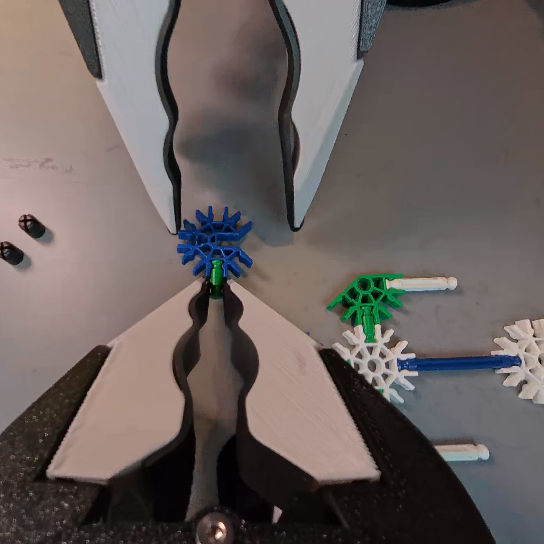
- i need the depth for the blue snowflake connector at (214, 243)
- 0.158 metres.
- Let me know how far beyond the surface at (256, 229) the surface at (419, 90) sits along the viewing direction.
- 0.043 metres.
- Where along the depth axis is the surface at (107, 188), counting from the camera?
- 0.172 metres.
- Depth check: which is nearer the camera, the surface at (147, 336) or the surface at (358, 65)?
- The surface at (147, 336).
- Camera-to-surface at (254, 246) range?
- 0.173 metres.
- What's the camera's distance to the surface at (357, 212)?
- 0.188 metres.
